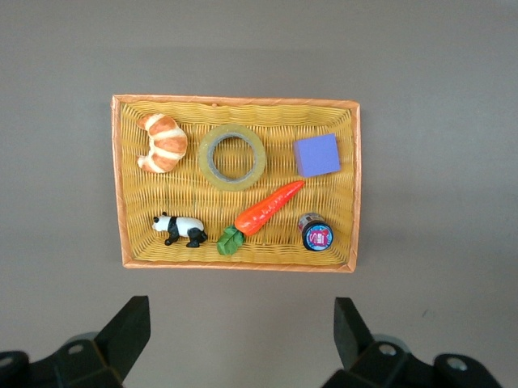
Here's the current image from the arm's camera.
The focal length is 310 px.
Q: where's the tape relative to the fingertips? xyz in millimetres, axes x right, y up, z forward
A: -54, 167, 346
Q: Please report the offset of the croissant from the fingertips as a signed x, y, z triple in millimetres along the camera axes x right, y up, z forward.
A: -142, 157, 346
